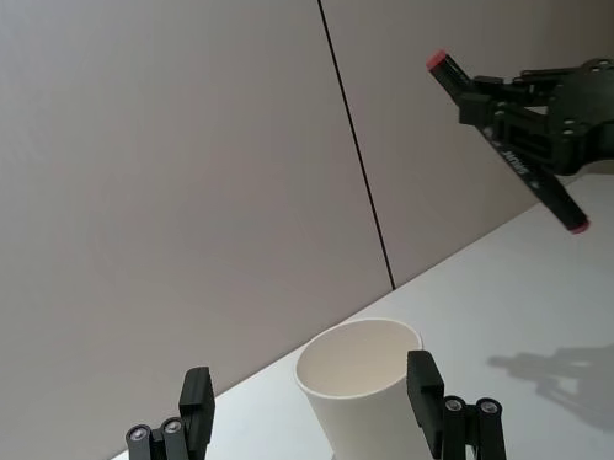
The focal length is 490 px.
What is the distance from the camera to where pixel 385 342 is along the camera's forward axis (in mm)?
349

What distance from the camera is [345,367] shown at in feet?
1.184

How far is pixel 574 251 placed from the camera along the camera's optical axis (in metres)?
0.595

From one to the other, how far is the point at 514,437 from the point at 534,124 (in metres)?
0.237

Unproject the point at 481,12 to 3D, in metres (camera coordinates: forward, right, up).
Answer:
(0.629, 0.228, 0.284)

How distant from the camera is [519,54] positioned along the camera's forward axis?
674 mm

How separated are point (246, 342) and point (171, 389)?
0.293 feet

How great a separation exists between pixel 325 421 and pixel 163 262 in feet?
0.783

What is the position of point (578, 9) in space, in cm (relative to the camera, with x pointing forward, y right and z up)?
(71.2, 40.0, 32.5)

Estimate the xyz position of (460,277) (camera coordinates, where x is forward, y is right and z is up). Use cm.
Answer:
(61.0, 19.0, -5.8)

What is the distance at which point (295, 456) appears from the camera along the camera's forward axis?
1.332 feet

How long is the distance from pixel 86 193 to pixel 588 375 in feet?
1.481

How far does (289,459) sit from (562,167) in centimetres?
30.6

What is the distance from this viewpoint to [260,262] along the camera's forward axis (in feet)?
1.711

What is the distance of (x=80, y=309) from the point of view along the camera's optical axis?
1.411 ft

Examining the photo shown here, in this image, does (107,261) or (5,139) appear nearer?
(5,139)

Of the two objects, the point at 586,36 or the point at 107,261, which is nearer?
the point at 107,261

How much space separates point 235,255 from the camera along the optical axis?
1.658 feet

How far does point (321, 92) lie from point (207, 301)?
0.845 ft

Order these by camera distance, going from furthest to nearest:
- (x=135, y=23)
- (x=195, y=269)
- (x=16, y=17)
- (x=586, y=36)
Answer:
1. (x=586, y=36)
2. (x=195, y=269)
3. (x=135, y=23)
4. (x=16, y=17)

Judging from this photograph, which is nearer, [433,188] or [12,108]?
[12,108]

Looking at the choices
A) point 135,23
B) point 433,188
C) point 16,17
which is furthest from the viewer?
point 433,188

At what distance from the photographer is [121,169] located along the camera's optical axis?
0.434 m
